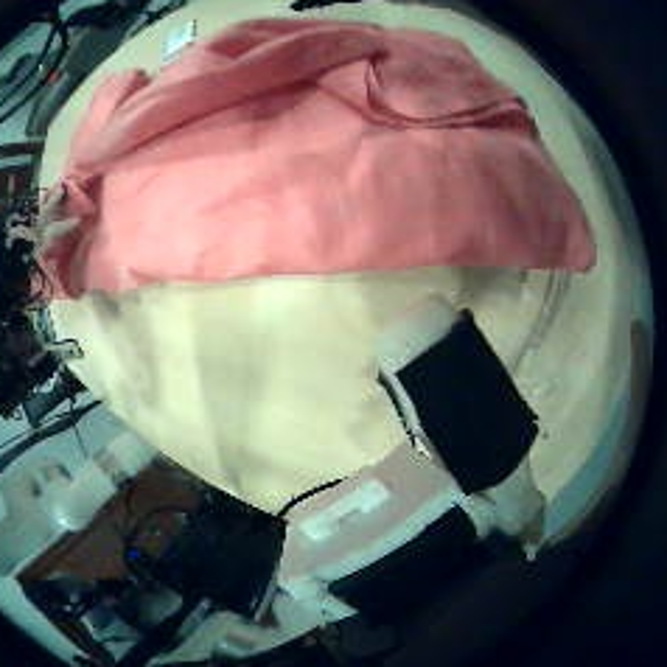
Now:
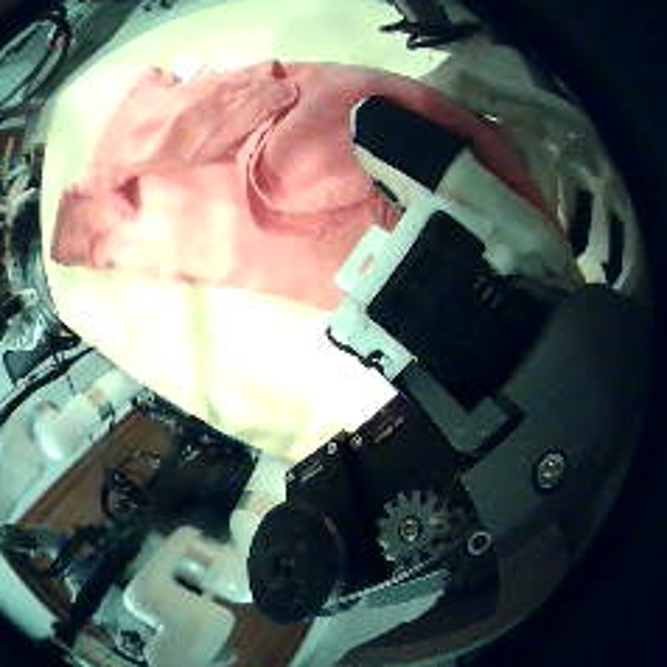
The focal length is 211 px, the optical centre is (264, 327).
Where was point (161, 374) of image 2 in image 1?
[182, 448]
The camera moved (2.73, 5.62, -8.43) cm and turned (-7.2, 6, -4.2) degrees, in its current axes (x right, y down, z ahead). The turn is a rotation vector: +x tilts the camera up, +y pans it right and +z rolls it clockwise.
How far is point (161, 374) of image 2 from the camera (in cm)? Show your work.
Match in image 1: (182, 448)
Lens distortion: too large to triangulate
Estimated depth ≈ 40.0 cm
